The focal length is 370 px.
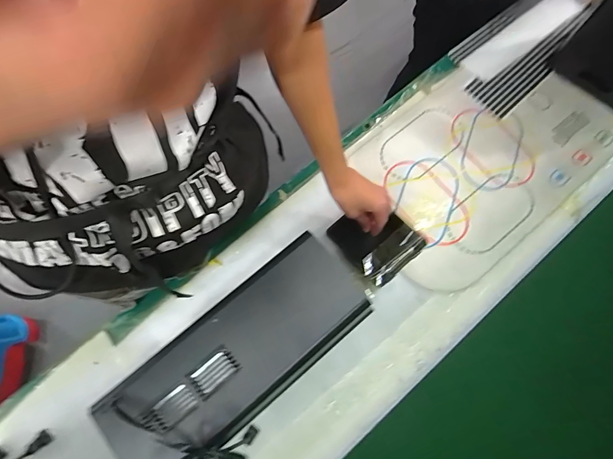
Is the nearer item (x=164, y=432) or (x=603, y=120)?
(x=164, y=432)

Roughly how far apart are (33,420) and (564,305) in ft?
4.819

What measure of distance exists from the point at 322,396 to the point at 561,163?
644mm

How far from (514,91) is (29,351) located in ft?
5.697

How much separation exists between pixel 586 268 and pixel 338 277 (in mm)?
1070

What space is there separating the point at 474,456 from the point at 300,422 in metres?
0.260

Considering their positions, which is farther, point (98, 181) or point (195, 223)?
point (195, 223)

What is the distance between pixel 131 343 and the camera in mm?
651

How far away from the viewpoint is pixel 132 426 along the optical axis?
1.382 ft

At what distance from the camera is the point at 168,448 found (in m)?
0.415

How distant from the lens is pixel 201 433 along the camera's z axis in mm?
427

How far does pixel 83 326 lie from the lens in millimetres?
1486

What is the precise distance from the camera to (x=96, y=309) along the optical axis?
60.06 inches

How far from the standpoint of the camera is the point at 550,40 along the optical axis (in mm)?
877

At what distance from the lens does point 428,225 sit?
693 mm

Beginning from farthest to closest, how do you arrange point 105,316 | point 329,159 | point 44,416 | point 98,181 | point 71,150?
point 105,316
point 44,416
point 329,159
point 98,181
point 71,150

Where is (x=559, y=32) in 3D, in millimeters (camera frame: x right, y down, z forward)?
(599, -469, 869)

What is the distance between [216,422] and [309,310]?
0.172 meters

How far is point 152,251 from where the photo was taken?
0.399 metres

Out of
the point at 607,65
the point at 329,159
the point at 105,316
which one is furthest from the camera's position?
the point at 105,316

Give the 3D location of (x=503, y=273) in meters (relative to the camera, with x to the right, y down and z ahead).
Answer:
(0.373, 0.084, 0.693)

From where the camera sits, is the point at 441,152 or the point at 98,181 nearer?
the point at 98,181

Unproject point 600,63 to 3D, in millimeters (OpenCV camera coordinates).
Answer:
(605, -341, 753)
